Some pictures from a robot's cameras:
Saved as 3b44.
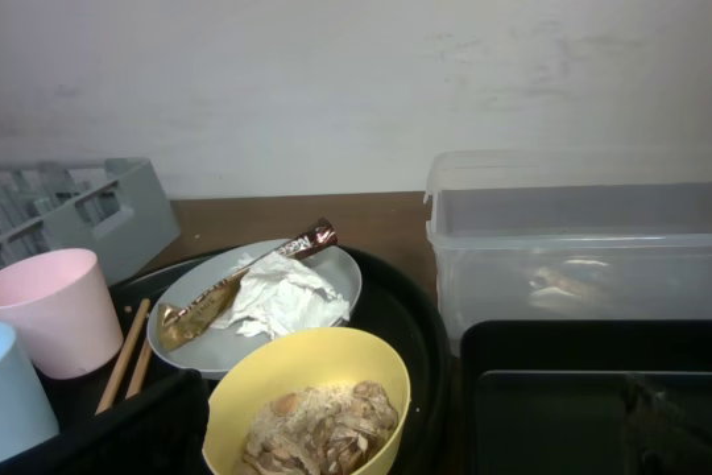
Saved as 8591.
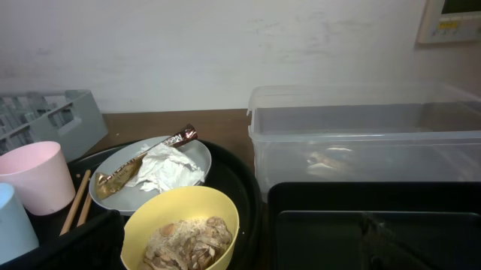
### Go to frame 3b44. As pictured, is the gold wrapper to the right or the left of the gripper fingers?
Left.

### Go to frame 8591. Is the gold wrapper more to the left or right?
Left.

